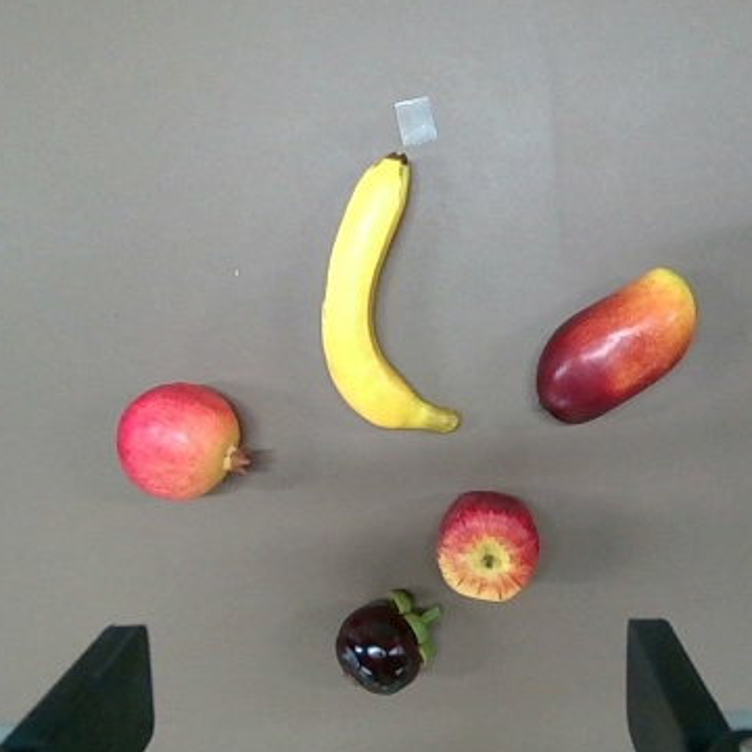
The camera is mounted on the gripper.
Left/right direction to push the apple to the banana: left.
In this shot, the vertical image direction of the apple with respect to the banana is down.
